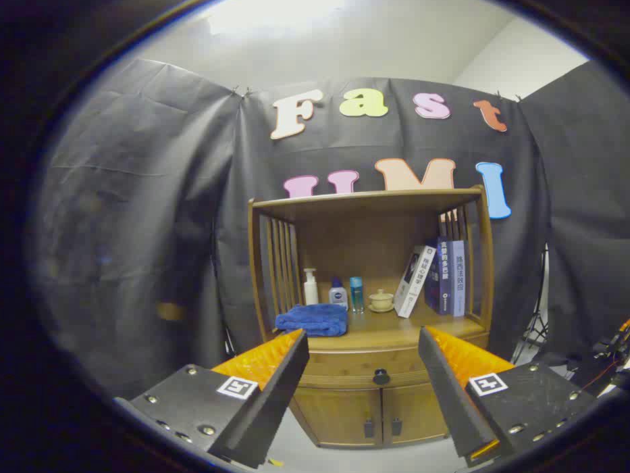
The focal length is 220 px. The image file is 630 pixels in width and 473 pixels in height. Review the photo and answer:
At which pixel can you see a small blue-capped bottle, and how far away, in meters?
(338,293), 0.717 meters

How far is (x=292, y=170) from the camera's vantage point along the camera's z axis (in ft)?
3.10

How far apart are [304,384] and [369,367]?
17.4 cm

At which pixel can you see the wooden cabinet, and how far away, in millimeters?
[368,317], 633 millimeters

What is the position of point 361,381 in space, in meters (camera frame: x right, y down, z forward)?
(0.086, 0.387, 0.403)

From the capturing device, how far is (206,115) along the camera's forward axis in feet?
2.70

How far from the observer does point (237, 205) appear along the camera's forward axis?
3.003 ft

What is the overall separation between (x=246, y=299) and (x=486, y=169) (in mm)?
1266

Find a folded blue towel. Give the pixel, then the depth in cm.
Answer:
(313,319), 51.5 cm

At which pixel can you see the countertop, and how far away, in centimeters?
[394,330], 50.0 centimeters

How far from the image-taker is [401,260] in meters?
0.76

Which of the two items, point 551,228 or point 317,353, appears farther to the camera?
point 551,228

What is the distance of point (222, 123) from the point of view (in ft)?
3.02

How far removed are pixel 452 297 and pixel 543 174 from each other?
41.48 inches

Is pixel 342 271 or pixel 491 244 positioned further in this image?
pixel 342 271

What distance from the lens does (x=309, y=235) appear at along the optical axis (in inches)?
33.03

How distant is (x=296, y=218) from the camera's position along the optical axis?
28.67 inches

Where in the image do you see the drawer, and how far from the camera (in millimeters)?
(360, 369), 408 millimeters

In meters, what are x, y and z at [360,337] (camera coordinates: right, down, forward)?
(0.101, 0.284, 0.482)

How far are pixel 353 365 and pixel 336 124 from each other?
107.9 cm

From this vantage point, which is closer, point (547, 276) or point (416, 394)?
point (416, 394)

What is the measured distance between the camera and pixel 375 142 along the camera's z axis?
34.77 inches

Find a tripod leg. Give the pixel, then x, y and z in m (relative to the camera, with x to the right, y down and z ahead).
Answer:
(535, 330), at (1.254, 0.639, 0.680)
